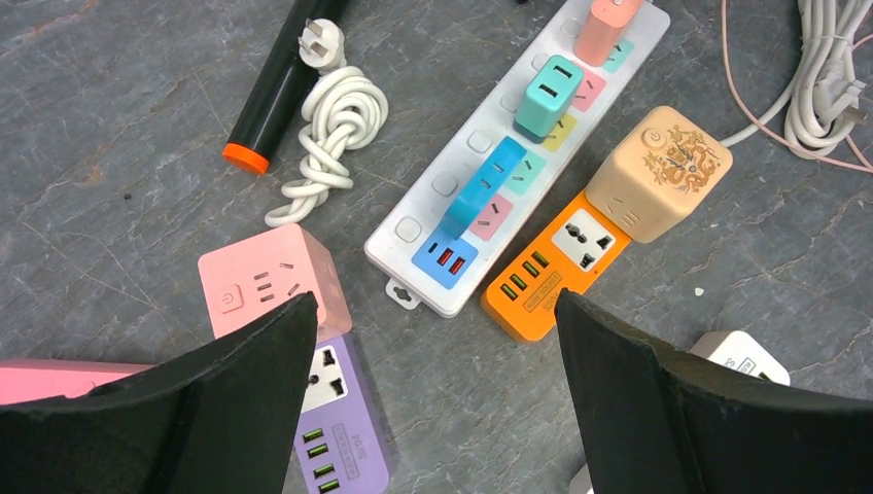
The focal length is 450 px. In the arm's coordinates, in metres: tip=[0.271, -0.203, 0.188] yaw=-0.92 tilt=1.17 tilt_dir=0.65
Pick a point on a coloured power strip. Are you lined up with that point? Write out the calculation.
Coloured power strip: at (434, 262)
Spot straight below the gripper: (439, 345)
Offset right in the image ~ -0.003 m
Offset up in the image ~ 0.052 m
Image right, in the arm's axes = (cos(yaw), sin(yaw)) = (cos(-0.92), sin(-0.92)) = (0.606, -0.796)
Image up, in the arm's axes = (-sin(yaw), cos(yaw)) = (0.796, 0.606)
Move = offset right * image right + offset up * image up = -0.003 * (0.606, -0.796) + 0.052 * (0.796, 0.606) = (0.040, 0.034) m
Goal = tip + move = (0.271, -0.203) + (0.040, 0.034) = (0.311, -0.169) m
Length of the move = sqrt(0.040**2 + 0.034**2) = 0.052 m
Lined up (within 0.02 m)? 0.052 >= 0.02, so no
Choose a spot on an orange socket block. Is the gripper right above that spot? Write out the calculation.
Orange socket block: at (565, 259)
Spot straight below the gripper: (439, 345)
Offset right in the image ~ 0.086 m
Offset up in the image ~ 0.054 m
Image right, in the arm's axes = (cos(yaw), sin(yaw)) = (cos(-0.92), sin(-0.92)) = (0.606, -0.796)
Image up, in the arm's axes = (-sin(yaw), cos(yaw)) = (0.796, 0.606)
Move = offset right * image right + offset up * image up = 0.086 * (0.606, -0.796) + 0.054 * (0.796, 0.606) = (0.095, -0.036) m
Goal = tip + move = (0.271, -0.203) + (0.095, -0.036) = (0.366, -0.239) m
Length of the move = sqrt(0.095**2 + (-0.036)**2) = 0.102 m
Lined up (within 0.02 m)? 0.102 >= 0.02, so no
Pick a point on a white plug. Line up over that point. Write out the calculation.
White plug: at (322, 40)
Spot straight below the gripper: (439, 345)
Offset right in the image ~ -0.084 m
Offset up in the image ~ 0.212 m
Image right, in the arm's axes = (cos(yaw), sin(yaw)) = (cos(-0.92), sin(-0.92)) = (0.606, -0.796)
Image up, in the arm's axes = (-sin(yaw), cos(yaw)) = (0.796, 0.606)
Move = offset right * image right + offset up * image up = -0.084 * (0.606, -0.796) + 0.212 * (0.796, 0.606) = (0.118, 0.195) m
Goal = tip + move = (0.271, -0.203) + (0.118, 0.195) = (0.389, -0.008) m
Length of the move = sqrt(0.118**2 + 0.195**2) = 0.228 m
Lined up to begin with (within 0.02 m)? 0.228 >= 0.02, so no
